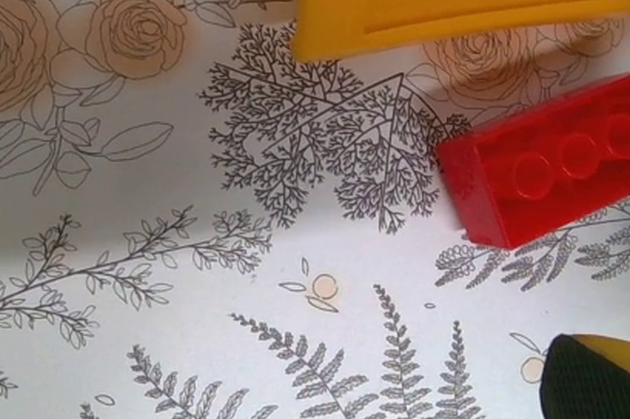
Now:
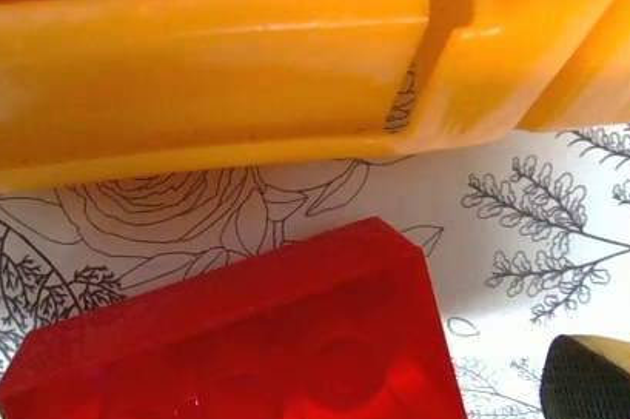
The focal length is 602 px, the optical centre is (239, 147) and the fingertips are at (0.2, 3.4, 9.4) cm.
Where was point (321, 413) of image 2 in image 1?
[611, 161]
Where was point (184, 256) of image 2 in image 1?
[502, 108]
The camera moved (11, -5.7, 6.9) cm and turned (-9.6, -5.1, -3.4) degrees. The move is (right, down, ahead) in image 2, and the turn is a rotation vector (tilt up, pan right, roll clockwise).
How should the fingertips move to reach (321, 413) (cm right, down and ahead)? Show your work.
Match in image 1: (611, 161)
Lens distortion: small
With the camera's turn undone = (611, 161) rotated by (9.6, 5.1, 3.4) degrees = (694, 83)
Shift in x = 694 − 321 = 373 px
Pixels from centre = 694 − 239 = 455 px
Depth = (focal length × move right − pixels from centre × move ahead) ÷ shift = (602 × 11 − 455 × 6.9) ÷ 373 = (6622 − 3139.5) ÷ 373 = 3482.5 ÷ 373 = 9.3 cm
Right of the camera = (x − centre x) × depth ÷ focal length = (321 − 239) × 9.3 ÷ 602 = 1.3 cm
Down from the camera = (y − centre y) × depth ÷ focal length = (413 − 147) × 9.3 ÷ 602 = 4.1 cm
Offset = (right, down, depth) − fingertips = (1.3, 4.1, 9.3) − (0.2, 3.4, 9.4) = (1.1, 0.7, -0.1) cm
Between the fingers? yes
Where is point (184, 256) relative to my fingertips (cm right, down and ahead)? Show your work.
Match in image 1: (502, 108)
Lens distortion: small
With the camera's turn undone = (502, 108) rotated by (9.6, 5.1, 3.4) degrees = (581, 19)
Shift in x = 581 − 184 = 397 px
Pixels from centre = 581 − 239 = 342 px
Depth = (focal length × move right − pixels from centre × move ahead) ÷ shift = (602 × 11 − 342 × 6.9) ÷ 397 = (6622 − 2359.8) ÷ 397 = 4262.2 ÷ 397 = 10.7 cm
Right of the camera = (x − centre x) × depth ÷ focal length = (184 − 239) × 10.7 ÷ 602 = -1.0 cm
Down from the camera = (y − centre y) × depth ÷ focal length = (256 − 147) × 10.7 ÷ 602 = 1.9 cm
Offset = (right, down, depth) − fingertips = (-1.0, 1.9, 10.7) − (0.2, 3.4, 9.4) = (-1.2, -1.5, 1.3) cm
Between the fingers? no
